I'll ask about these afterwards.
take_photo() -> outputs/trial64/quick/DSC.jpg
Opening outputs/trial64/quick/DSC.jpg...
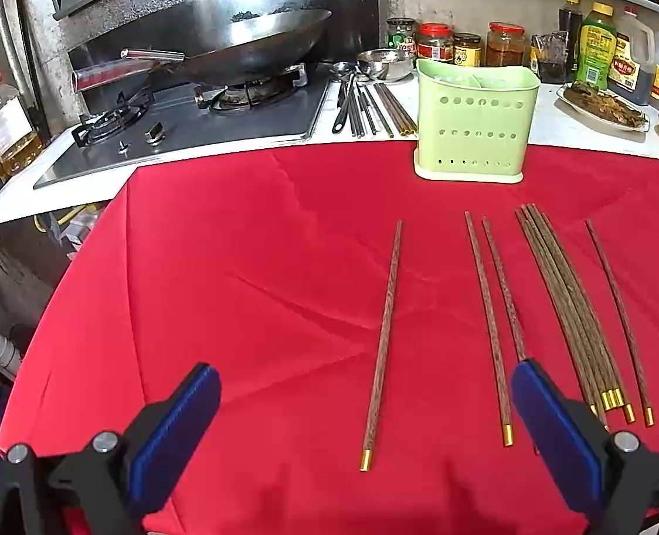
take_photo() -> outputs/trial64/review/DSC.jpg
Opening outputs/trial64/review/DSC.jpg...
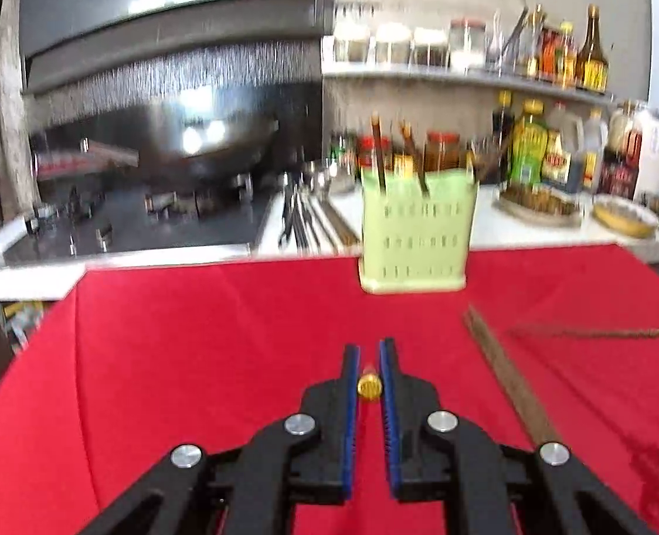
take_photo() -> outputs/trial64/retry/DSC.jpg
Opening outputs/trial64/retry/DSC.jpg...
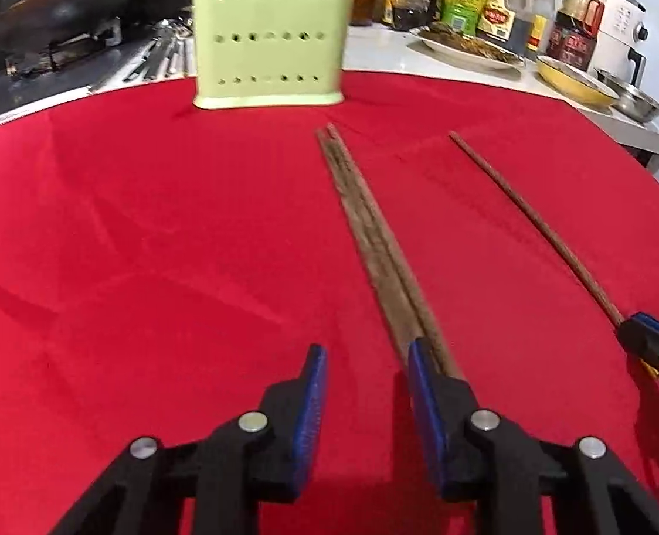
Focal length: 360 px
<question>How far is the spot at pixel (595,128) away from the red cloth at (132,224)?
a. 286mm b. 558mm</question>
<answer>b.</answer>
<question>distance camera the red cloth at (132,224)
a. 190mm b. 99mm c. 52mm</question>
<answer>a.</answer>
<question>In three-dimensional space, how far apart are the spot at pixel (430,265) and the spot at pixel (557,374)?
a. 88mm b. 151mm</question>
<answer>a.</answer>
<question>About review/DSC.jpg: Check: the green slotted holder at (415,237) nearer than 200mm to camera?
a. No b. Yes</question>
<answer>a.</answer>
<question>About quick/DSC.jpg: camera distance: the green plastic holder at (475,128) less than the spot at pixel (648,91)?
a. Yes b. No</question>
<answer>a.</answer>
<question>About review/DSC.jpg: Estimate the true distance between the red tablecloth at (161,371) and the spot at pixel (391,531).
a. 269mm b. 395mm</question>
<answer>a.</answer>
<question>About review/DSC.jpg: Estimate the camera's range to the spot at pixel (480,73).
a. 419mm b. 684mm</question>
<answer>b.</answer>
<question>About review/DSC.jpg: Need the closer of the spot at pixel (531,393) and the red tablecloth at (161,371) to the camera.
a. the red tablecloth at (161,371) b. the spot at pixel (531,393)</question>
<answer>b.</answer>
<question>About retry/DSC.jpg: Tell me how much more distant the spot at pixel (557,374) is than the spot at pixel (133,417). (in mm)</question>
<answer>23mm.</answer>
